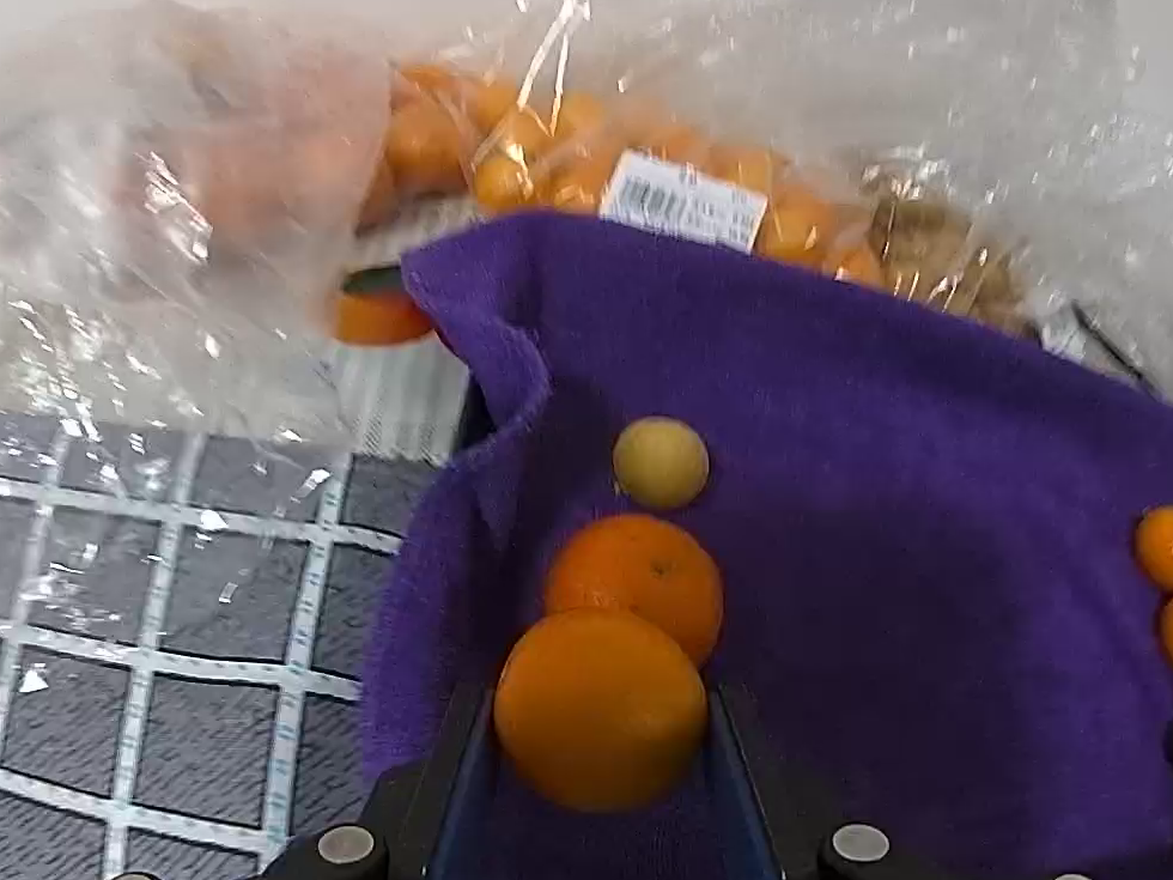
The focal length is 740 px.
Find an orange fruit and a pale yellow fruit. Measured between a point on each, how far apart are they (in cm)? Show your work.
Orange fruit: pixel (595, 704), depth ≈ 10.8 cm
Pale yellow fruit: pixel (661, 461), depth ≈ 19.3 cm
Offset across the image ≈ 4.6 cm
Depth offset = 19.3 - 10.8 = 8.5 cm
Straight-line distance = √(offset across the image² + depth offset²) = √(4.6² + 8.5²) = 9.7 cm
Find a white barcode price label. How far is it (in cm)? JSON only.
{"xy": [661, 196], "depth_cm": 25.2}
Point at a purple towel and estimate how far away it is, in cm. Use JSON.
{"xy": [921, 504], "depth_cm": 23.1}
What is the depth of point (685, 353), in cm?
23.1
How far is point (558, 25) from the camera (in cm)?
23.5
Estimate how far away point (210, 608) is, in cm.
16.5
